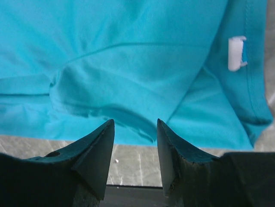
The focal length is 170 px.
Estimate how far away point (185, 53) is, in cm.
16.1
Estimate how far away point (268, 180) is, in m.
0.030
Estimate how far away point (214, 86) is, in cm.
17.2
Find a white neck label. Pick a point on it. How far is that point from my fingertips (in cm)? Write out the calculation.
Where the fingertips would meet: at (134, 123), depth ≈ 14.9 cm
White neck label: at (236, 52), depth ≈ 14.6 cm
Ahead = object depth − fingertip depth = 14.6 − 14.9 = -0.3 cm
Right of the fingertips ≈ 8.9 cm
Down from the fingertips ≈ -6.2 cm
Total distance = √(ahead² + right² + down²) = √((-0.3)² + 8.9² + (-6.2)²) = 10.9 cm
